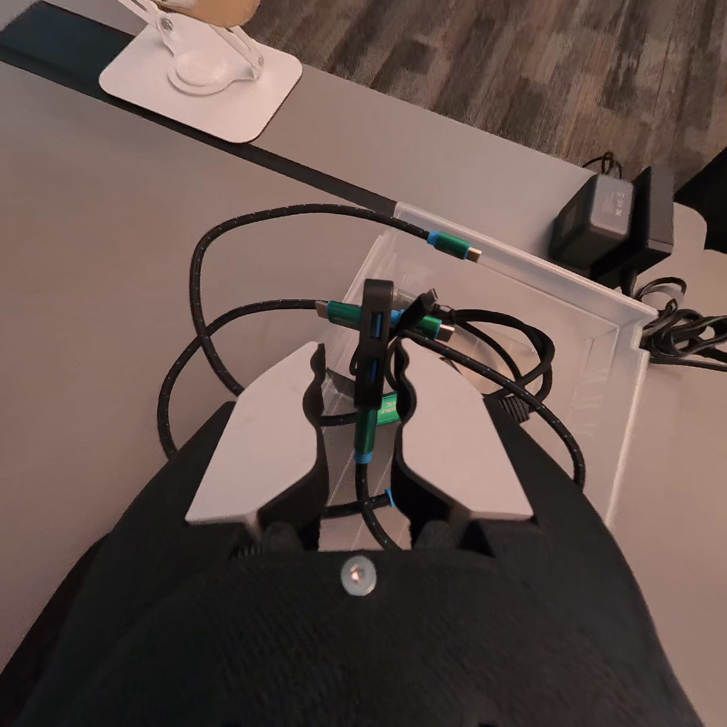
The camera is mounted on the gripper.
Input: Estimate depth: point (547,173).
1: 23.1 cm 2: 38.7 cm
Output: 2: 38.7 cm
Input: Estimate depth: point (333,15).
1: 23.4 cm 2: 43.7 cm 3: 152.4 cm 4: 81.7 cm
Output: 3: 152.4 cm
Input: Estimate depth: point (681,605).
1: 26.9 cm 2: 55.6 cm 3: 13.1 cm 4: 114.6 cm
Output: 1: 26.9 cm
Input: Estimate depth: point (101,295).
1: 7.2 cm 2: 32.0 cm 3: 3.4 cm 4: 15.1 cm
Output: 2: 32.0 cm
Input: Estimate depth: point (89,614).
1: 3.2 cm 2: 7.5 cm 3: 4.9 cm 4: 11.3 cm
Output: 3: 4.9 cm
